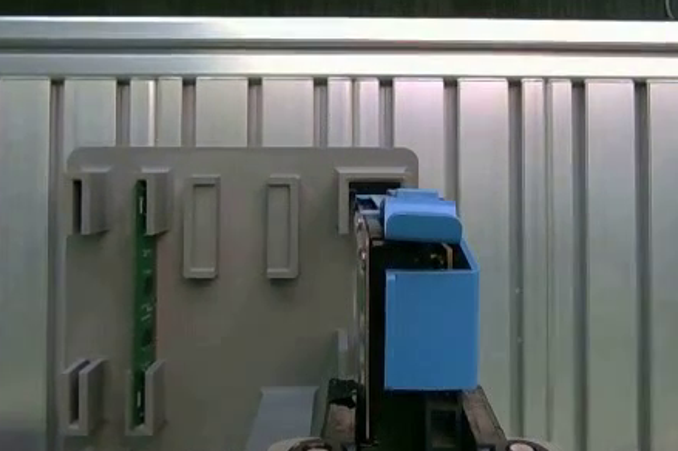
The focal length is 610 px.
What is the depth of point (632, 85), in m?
0.377
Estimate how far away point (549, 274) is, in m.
0.373
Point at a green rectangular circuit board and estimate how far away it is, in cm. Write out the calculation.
Position in the image: (144, 255)
Edge pixels: (143, 181), (143, 422)
Size in the image = 422 - 181 = 241 px
Real size: about 13.3 cm
Distance = focal length * real size / size in the image = 610 * 13.3 / 241 = 33.7 cm
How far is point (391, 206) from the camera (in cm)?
14.1
